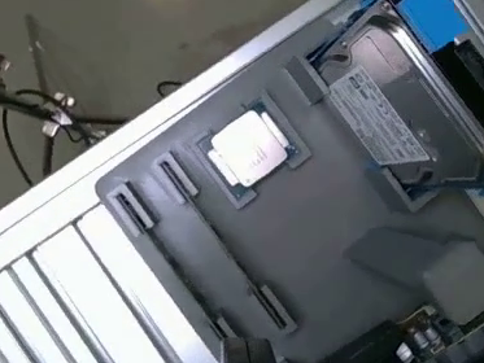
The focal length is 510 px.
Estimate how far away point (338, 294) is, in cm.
35.7
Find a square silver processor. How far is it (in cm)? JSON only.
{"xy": [248, 149], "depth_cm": 34.8}
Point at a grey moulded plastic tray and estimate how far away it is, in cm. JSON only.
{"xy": [347, 232], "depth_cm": 36.0}
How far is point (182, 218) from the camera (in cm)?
35.8
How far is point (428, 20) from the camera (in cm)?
21.2
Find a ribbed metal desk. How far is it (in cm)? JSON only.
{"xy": [90, 291], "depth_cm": 36.5}
